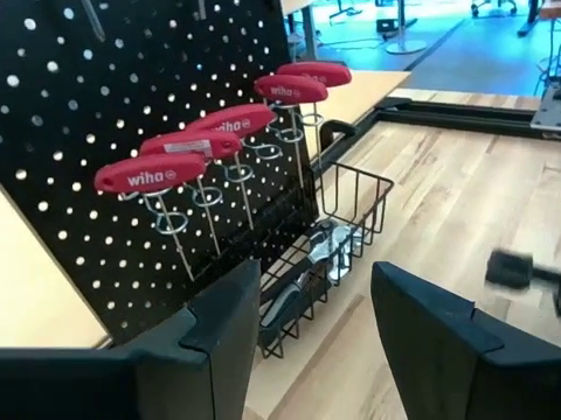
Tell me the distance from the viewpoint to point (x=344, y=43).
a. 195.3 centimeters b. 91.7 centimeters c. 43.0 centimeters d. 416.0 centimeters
d

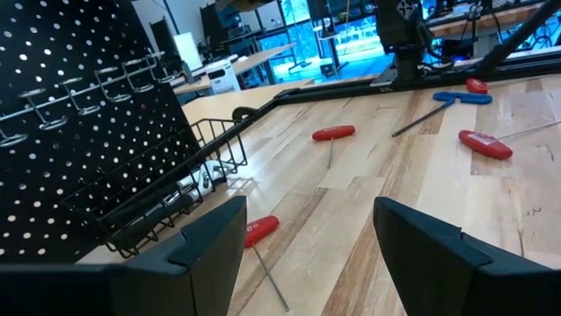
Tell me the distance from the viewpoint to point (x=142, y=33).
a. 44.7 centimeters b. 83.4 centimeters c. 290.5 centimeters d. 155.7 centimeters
a

